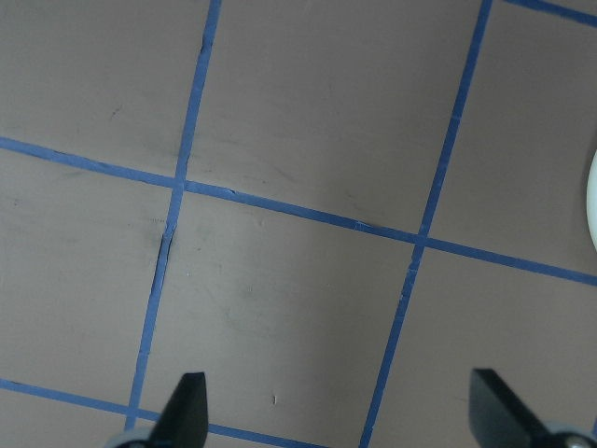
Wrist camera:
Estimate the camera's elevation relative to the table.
16.3 inches

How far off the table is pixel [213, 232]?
0.0 inches

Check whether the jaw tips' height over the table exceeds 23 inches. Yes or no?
no

